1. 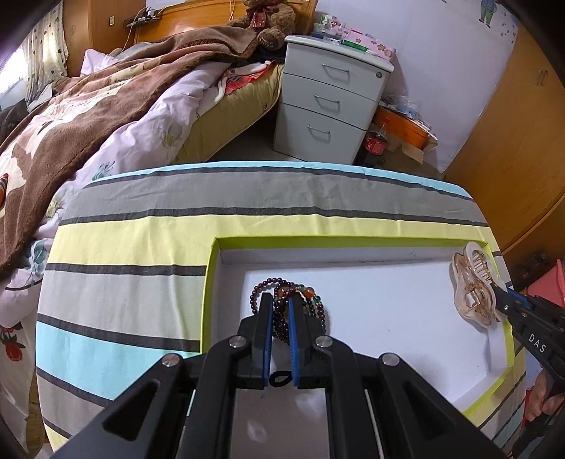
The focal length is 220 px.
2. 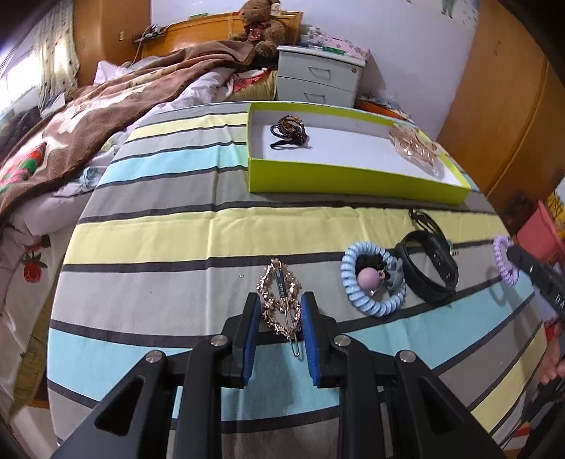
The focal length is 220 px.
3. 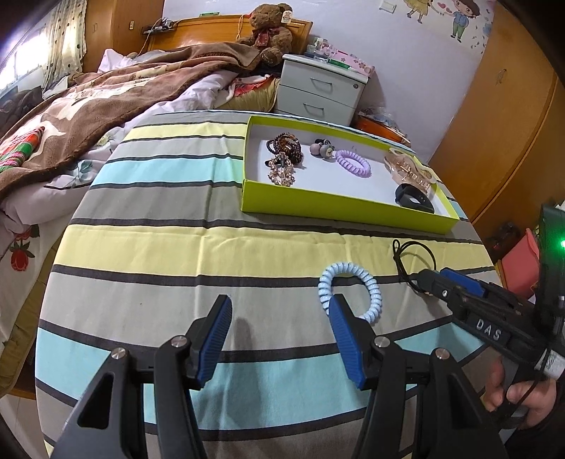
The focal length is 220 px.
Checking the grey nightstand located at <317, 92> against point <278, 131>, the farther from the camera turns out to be the grey nightstand located at <317, 92>.
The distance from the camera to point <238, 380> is 10.9 centimetres.
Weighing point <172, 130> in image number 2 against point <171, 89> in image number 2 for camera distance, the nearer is point <172, 130> in image number 2.
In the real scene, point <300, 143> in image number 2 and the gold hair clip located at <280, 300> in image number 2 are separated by 18.1 centimetres, point to point.
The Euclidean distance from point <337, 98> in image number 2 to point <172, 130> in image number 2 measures 87.7 centimetres.
